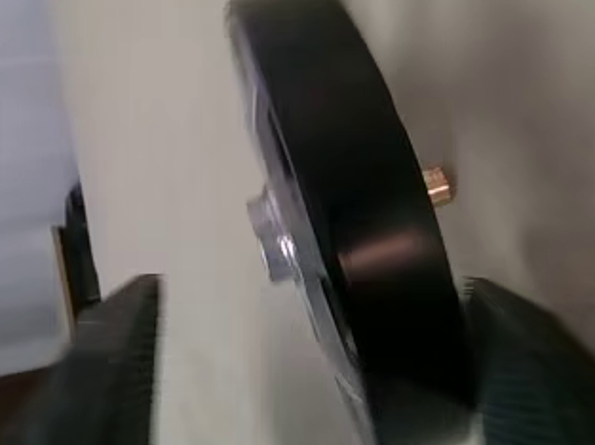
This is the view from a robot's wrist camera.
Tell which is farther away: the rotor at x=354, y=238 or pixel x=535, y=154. I think pixel x=535, y=154.
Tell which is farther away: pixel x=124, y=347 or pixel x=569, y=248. I think pixel x=569, y=248.
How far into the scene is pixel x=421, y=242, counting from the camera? Close to 0.084 m.
